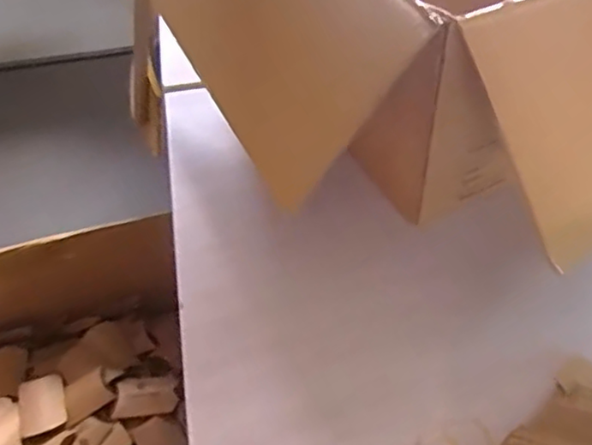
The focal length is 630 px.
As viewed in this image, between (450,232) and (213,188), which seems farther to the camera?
(213,188)

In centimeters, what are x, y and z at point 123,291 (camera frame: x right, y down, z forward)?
(-26.9, 10.1, 104.9)

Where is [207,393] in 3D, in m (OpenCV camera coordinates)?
(-0.063, 0.122, 0.496)

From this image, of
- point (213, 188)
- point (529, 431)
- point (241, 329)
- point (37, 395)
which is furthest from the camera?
point (37, 395)

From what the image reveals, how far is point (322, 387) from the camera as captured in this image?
0.500m

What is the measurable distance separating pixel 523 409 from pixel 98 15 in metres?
1.673

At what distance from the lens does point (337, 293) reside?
553mm

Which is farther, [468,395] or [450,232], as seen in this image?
[450,232]

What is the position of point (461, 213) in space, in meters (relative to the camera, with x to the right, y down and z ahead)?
(0.152, -0.010, 0.575)

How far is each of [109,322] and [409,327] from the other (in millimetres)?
632

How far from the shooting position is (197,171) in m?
0.643

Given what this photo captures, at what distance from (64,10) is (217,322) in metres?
1.500

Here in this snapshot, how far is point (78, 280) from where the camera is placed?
101.5 cm

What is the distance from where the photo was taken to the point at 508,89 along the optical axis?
16.22 inches

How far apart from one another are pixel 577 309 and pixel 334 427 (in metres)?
0.215

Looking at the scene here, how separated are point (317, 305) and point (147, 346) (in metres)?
0.550

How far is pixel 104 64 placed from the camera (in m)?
2.004

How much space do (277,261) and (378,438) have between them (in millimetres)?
174

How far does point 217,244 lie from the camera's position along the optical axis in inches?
23.11

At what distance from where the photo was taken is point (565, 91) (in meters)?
0.424

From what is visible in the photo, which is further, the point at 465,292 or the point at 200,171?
the point at 200,171

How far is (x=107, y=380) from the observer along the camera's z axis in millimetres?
969

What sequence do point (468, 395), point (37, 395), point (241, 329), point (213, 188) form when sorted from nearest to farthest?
point (468, 395)
point (241, 329)
point (213, 188)
point (37, 395)
